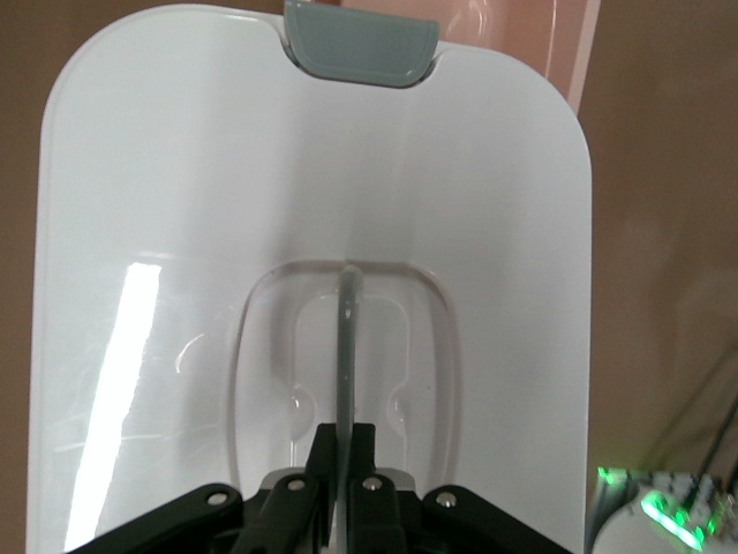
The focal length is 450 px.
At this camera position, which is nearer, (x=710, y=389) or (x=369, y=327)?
(x=369, y=327)

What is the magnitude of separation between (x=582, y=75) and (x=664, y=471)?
57.6 cm

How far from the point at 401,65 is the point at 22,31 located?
15.34 inches

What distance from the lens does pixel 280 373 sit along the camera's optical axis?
189mm

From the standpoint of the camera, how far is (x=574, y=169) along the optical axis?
196 mm

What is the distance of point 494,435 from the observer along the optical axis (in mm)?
202

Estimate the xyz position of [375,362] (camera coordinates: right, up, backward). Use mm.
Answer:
(1, -36, -198)

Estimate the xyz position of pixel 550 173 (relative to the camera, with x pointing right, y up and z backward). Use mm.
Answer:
(78, 48, -196)

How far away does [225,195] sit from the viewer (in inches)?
7.09

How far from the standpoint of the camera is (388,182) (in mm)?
191

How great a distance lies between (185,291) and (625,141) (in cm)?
55.1

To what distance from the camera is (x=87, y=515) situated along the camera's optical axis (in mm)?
162

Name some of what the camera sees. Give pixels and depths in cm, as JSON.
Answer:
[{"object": "grey clip", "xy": [359, 43], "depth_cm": 17.5}]

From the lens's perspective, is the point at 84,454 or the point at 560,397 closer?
the point at 84,454

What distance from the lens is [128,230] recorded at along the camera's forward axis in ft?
0.56

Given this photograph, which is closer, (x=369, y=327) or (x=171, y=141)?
(x=171, y=141)

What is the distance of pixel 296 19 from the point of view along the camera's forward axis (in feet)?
0.56

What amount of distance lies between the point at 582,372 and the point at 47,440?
0.706 feet
